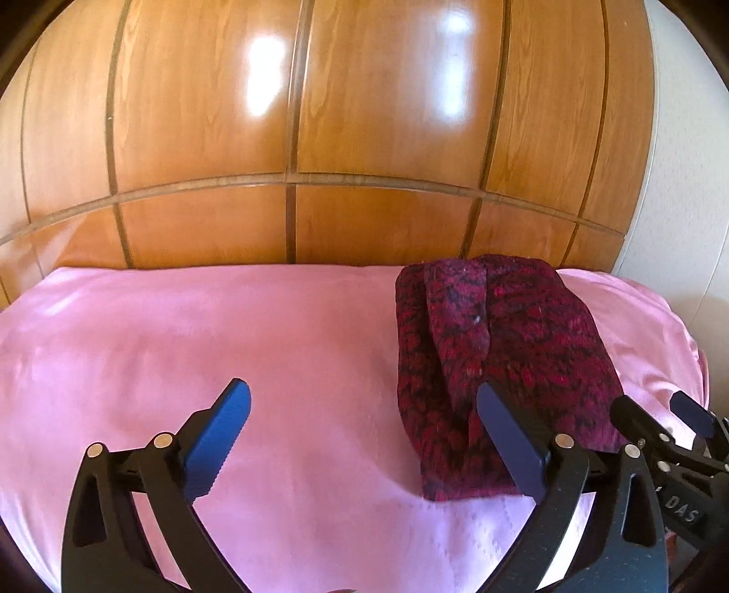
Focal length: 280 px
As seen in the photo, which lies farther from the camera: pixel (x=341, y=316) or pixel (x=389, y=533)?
pixel (x=341, y=316)

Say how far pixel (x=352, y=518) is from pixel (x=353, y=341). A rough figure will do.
198 mm

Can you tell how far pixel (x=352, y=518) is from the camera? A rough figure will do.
163 mm

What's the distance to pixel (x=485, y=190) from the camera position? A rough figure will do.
527 mm

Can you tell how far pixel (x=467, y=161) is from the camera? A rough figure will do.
482 mm

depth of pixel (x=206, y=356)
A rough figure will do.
276 mm

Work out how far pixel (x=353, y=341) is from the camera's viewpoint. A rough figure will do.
325 mm

